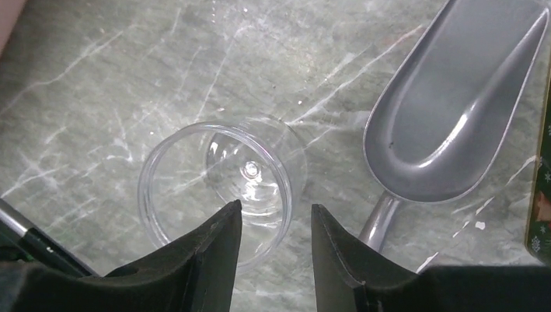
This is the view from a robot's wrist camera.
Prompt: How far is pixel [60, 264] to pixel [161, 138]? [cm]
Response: roughly 16.4 centimetres

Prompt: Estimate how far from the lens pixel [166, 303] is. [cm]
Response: Pixel [166, 303] sits about 6.0 centimetres away.

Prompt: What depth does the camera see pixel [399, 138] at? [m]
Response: It's about 0.246 metres away.

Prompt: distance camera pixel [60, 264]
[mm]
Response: The depth is 321 millimetres.

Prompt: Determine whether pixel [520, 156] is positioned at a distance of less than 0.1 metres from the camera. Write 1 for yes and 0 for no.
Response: 0

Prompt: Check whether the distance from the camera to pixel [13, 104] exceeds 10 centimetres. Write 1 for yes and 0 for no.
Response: 1

